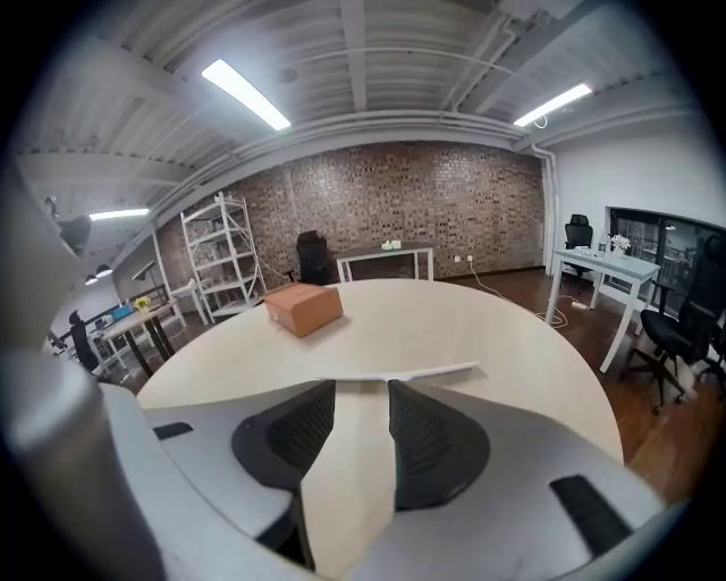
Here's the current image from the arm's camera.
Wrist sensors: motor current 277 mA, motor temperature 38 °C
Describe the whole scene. A gripper with black ridged pads reaches over a pale round-edged table that holds an orange-brown box and a thin white strip. Behind it is an office-like room with a brick wall, a white shelving rack, desks and black chairs. Long bright lights hang from a pale ceiling, and there is a dark window on the right.
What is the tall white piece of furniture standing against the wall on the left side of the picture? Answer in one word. Shelf
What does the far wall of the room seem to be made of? The far wall seems to be made of brick.
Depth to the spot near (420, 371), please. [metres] 0.24
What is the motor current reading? 277 mA
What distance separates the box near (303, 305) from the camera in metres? 0.39
